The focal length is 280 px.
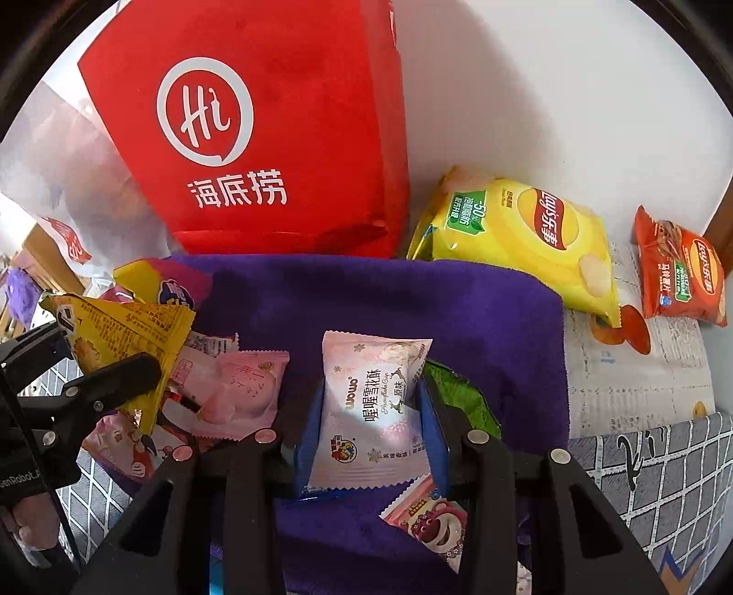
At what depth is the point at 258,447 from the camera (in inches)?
2.80

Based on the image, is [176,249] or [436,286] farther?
[176,249]

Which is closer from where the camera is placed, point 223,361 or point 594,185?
point 223,361

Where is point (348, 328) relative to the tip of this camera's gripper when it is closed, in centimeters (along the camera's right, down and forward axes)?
(-1.7, -2.5, 6.7)

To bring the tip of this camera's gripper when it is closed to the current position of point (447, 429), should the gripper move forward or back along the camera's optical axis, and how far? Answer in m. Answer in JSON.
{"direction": "back", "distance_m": 0.046}

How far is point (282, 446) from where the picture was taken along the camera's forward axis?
0.074 meters

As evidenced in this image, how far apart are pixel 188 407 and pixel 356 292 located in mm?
140

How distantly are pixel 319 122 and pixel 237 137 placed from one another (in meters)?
0.058

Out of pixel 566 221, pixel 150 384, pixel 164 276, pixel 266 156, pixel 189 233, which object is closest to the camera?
pixel 150 384

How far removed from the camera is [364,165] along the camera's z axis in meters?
0.141

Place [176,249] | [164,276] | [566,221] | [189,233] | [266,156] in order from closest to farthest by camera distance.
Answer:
1. [266,156]
2. [164,276]
3. [566,221]
4. [189,233]
5. [176,249]

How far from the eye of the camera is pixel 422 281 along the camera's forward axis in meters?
0.186

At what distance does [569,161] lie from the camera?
0.197 metres

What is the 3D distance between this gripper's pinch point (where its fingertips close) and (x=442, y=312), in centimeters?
8.3

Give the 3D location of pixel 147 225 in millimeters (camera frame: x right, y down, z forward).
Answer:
(-242, -92, 223)

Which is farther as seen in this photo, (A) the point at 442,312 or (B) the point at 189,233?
(B) the point at 189,233

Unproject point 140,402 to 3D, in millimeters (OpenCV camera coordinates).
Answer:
(-111, 44, 97)

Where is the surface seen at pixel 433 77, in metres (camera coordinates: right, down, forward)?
(0.051, -0.193, 0.170)

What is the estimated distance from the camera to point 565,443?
0.349ft

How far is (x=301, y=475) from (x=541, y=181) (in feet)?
0.993

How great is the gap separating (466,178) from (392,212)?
8.9 centimetres

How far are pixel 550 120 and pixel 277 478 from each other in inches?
12.02

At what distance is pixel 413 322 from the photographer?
0.628 feet

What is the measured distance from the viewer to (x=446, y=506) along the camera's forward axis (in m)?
0.116

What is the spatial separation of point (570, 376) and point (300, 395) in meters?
0.182

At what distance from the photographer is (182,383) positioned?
15.8 centimetres

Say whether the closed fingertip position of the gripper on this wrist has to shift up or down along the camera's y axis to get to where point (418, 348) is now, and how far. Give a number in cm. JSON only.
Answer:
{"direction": "up", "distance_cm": 2.0}
